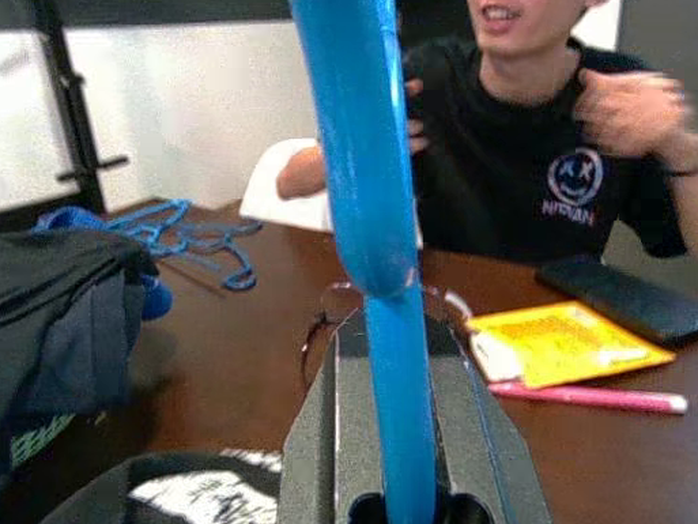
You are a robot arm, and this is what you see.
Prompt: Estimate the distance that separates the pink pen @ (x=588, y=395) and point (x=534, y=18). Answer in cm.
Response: 45.2

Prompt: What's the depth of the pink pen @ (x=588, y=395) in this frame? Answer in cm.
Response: 39.9

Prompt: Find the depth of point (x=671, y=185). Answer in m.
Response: 0.693

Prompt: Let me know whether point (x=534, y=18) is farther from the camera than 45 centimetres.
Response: Yes.

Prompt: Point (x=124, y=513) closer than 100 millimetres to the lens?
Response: No.

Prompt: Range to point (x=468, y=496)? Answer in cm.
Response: 6.7

